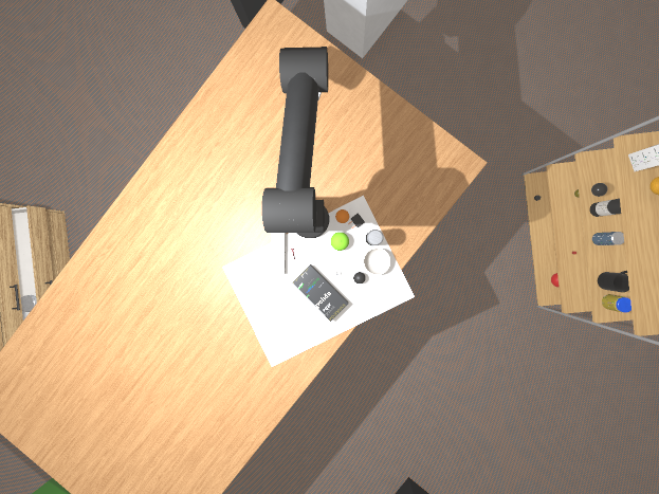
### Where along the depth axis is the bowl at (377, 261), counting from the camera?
1.42 m

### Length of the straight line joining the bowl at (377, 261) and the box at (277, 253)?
0.35 m

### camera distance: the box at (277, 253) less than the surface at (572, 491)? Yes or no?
Yes

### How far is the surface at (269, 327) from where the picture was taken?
1.44 m

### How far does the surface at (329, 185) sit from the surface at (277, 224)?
0.57 m

